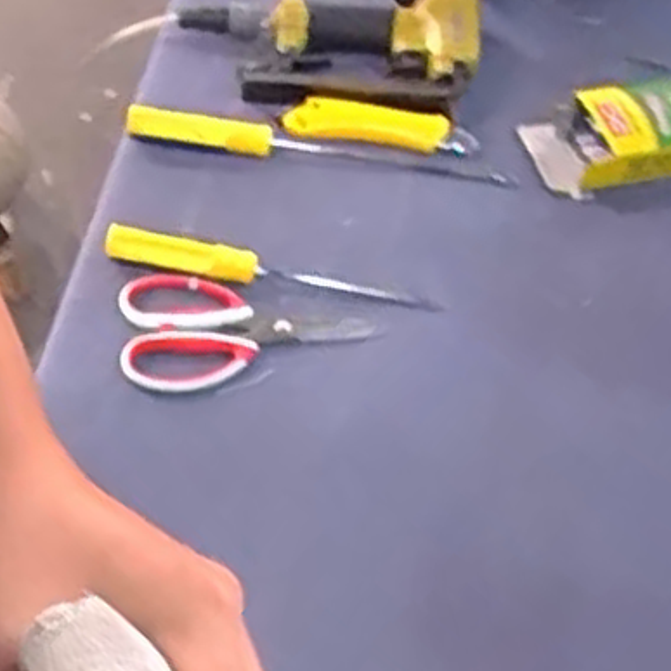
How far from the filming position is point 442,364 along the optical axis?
2.893ft

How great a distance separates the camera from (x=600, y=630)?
0.788 m

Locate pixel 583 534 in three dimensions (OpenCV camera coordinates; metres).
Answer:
(0.173, 0.141, 0.830)

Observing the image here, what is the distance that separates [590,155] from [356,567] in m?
0.422

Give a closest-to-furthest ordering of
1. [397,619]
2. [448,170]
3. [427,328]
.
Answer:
[397,619], [427,328], [448,170]

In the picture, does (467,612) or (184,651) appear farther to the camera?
(467,612)

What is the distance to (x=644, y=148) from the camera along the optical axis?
100.4cm

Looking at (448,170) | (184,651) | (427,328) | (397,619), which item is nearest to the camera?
(184,651)

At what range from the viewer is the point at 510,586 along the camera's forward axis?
810 mm

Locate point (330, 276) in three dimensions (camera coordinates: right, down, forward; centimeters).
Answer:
(-0.5, -4.5, 90.7)

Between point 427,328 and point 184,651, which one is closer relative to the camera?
point 184,651

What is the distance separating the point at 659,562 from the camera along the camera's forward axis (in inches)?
32.10

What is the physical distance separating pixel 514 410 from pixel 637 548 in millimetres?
131

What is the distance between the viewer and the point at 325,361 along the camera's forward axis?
863 millimetres

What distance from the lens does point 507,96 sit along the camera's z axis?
1115 mm

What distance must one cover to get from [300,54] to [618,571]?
0.511 meters

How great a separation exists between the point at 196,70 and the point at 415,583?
19.77 inches

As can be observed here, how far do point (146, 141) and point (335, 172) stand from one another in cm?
15.9

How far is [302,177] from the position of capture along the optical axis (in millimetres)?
949

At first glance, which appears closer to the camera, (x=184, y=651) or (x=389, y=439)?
(x=184, y=651)

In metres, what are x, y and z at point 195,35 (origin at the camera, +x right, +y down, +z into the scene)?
(-0.127, -0.267, 1.039)

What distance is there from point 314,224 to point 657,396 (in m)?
0.288

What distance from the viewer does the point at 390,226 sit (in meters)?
0.926
